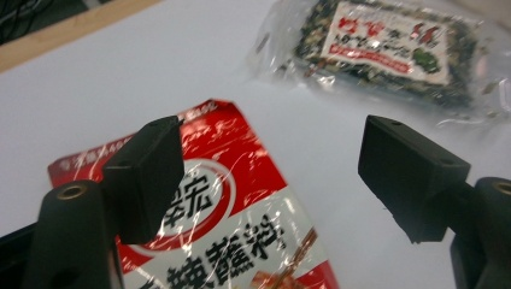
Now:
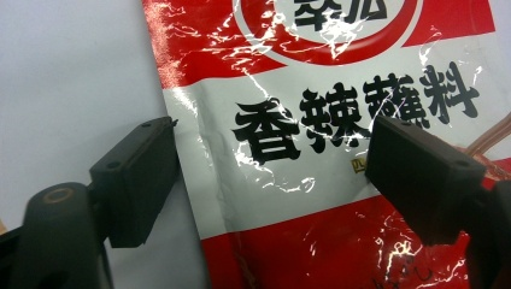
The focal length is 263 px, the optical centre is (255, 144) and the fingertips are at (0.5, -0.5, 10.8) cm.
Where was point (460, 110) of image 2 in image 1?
[275, 245]
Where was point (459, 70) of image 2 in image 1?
[269, 218]
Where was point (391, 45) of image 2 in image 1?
[219, 219]
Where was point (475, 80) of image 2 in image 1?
[278, 222]
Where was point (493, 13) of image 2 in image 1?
[283, 176]
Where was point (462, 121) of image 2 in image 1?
[276, 253]
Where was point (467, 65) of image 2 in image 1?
[272, 214]
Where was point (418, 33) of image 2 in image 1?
[238, 205]
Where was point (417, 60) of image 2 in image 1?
[238, 224]
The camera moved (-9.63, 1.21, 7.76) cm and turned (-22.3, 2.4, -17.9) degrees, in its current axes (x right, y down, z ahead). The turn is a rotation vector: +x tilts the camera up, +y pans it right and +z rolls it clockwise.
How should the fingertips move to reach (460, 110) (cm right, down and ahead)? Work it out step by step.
In image 1: (275, 245)
Lens distortion: small
Corrected for the turn = (275, 245) rotated by (22.3, -2.4, 17.9) degrees = (249, 139)
Shift in x = 249 − 460 = -211 px
Pixels from centre = 249 − 255 = -6 px
Depth = (focal length × move right − pixels from centre × move ahead) / shift = (263 × (-9.63) − (-6) × 7.76) / (-211) = (-2532.69 − (-46.56)) / (-211) = -2486.13 / (-211) = 11.8 cm
Right of the camera = (x − centre x) × depth / focal length = (460 − 255) × 11.8 / 263 = 9.2 cm
Down from the camera = (y − centre y) × depth / focal length = (110 − 144) × 11.8 / 263 = -1.5 cm
Offset = (right, down, depth) − fingertips = (9.2, -1.5, 11.8) − (0.5, -0.5, 10.8) = (8.7, -1.0, 1.0) cm
If I closed now, would that point be between the fingertips? no
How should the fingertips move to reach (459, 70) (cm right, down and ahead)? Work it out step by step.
In image 1: (269, 218)
Lens distortion: small
Corrected for the turn = (269, 218) rotated by (22.3, -2.4, 17.9) degrees = (251, 114)
Shift in x = 251 − 459 = -208 px
Pixels from centre = 251 − 255 = -4 px
Depth = (focal length × move right − pixels from centre × move ahead) / shift = (263 × (-9.63) − (-4) × 7.76) / (-208) = (-2532.69 − (-31.04)) / (-208) = -2501.65 / (-208) = 12.0 cm
Right of the camera ≈ 9.5 cm
Down from the camera ≈ -3.5 cm
Offset = (right, down, depth) − fingertips = (9.5, -3.5, 12.0) − (0.5, -0.5, 10.8) = (9.0, -3.0, 1.2) cm
If I closed now, would that point be between the fingertips? no
